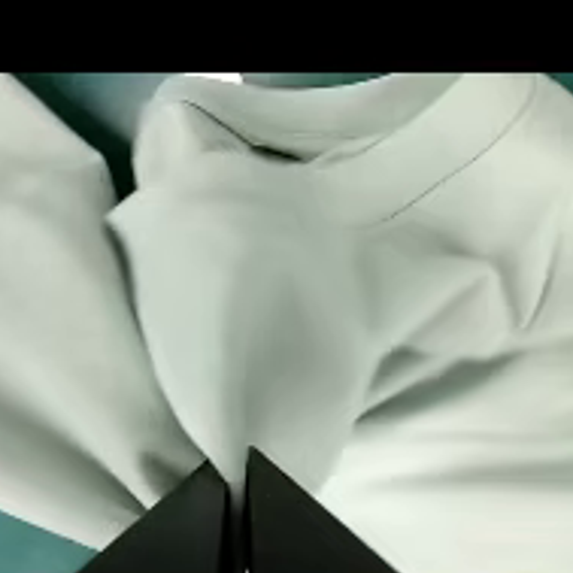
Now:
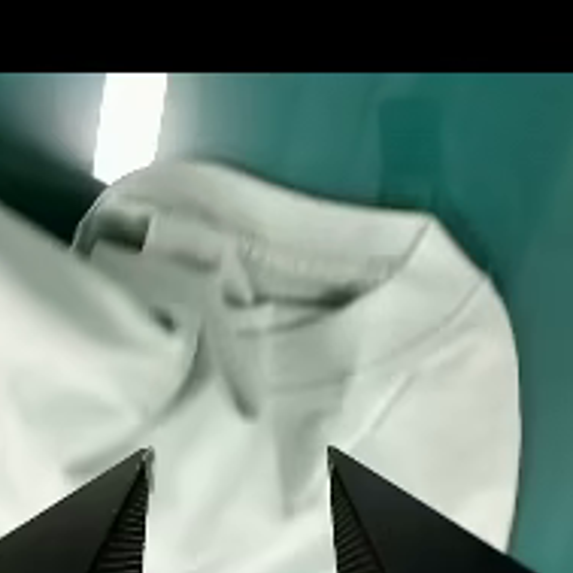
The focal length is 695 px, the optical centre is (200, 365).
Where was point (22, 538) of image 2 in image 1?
on the gripper
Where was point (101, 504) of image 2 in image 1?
on the gripper
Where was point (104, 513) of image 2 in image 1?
on the gripper
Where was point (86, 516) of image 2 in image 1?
on the gripper
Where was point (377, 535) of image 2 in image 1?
on the gripper
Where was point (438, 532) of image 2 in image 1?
on the gripper
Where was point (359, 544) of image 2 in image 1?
on the gripper
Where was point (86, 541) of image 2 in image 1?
on the gripper
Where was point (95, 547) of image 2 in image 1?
on the gripper
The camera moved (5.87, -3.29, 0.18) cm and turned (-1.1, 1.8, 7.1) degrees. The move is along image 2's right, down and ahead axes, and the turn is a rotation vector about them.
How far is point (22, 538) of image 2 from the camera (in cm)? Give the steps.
Match in image 1: it moves with the camera, so can't triangulate
Depth ≈ 11.7 cm
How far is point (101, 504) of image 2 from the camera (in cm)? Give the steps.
Match in image 1: it moves with the camera, so can't triangulate
Depth ≈ 13.3 cm
